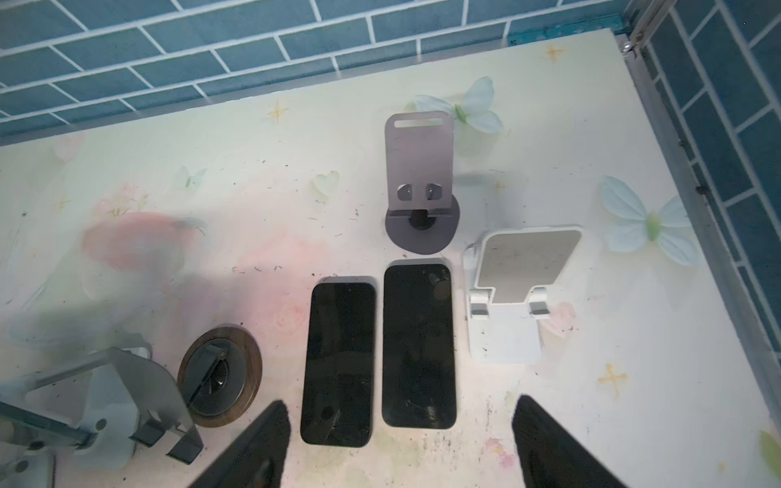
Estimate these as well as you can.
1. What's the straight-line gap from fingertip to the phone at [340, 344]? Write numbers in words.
twenty-one centimetres
